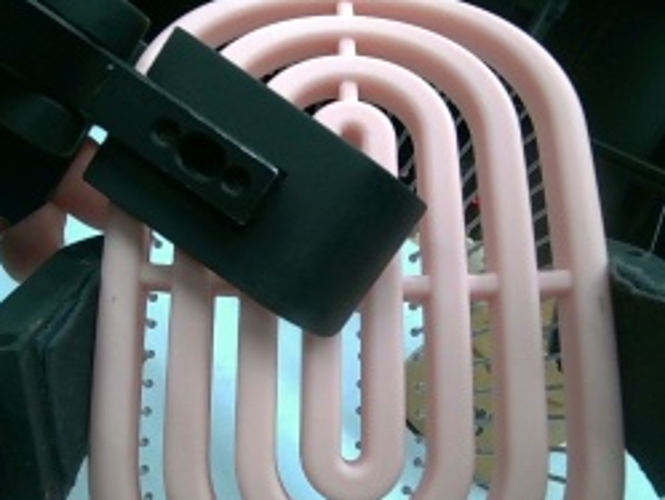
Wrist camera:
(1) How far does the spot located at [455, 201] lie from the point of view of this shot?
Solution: 0.081 metres.
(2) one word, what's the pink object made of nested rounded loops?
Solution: Rack
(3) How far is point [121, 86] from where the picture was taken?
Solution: 0.070 metres.
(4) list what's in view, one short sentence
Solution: A pink looped rack, a black block on an arm, dark gripper pads at both sides, and a wire grid behind.
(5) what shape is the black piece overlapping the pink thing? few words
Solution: rectangular block
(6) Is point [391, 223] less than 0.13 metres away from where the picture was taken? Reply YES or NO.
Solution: YES.
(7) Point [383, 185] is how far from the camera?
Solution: 0.075 metres.
